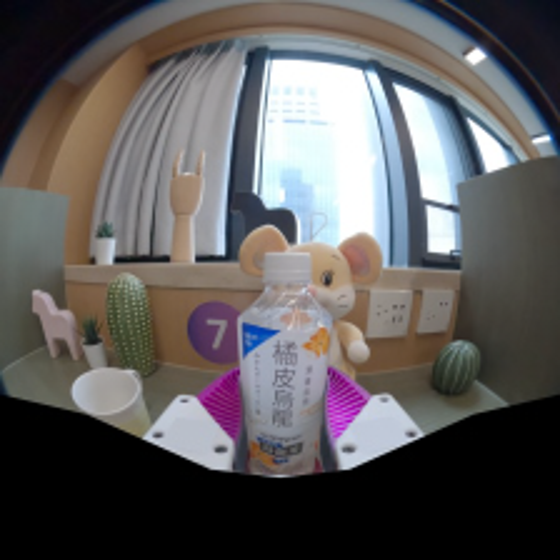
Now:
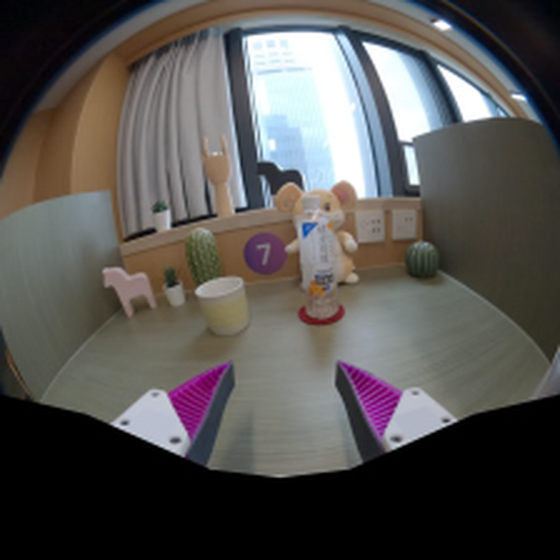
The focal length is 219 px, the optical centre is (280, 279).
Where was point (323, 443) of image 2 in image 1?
out of view
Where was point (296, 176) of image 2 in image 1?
[287, 218]
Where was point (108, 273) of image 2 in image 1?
[36, 298]
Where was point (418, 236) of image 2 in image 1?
[450, 328]
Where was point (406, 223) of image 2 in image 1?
[439, 310]
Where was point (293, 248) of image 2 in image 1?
hidden
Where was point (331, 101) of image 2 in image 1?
[350, 144]
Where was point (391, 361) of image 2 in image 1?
out of view
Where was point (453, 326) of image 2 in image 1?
out of view
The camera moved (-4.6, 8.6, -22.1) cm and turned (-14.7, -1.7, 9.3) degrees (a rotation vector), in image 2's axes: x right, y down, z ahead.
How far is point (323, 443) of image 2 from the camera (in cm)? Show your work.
In image 1: out of view, so can't triangulate
Depth by eye: about 16.9 cm
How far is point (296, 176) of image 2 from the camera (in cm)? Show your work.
In image 1: (287, 218)
Lens distortion: too large to triangulate
Depth by eye: about 57.4 cm
